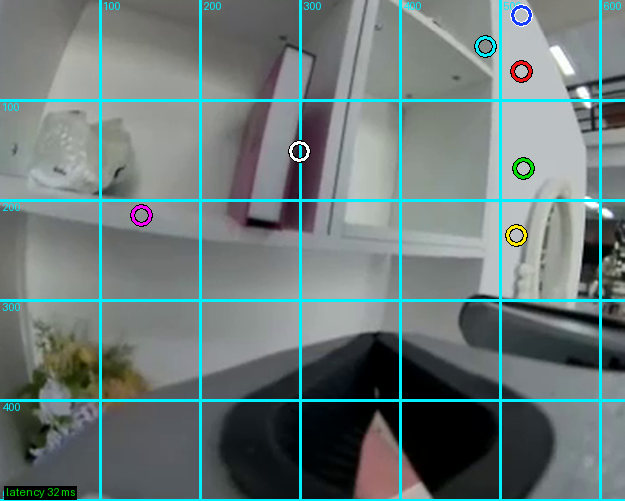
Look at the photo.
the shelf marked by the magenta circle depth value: 0.199 meters.
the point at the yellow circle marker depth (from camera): 0.874 meters.
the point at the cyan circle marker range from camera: 0.337 meters.
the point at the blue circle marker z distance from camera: 0.746 meters.
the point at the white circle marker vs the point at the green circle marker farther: The point at the green circle marker.
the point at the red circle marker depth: 0.773 meters.
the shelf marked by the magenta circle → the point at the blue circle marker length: 1.635 meters.
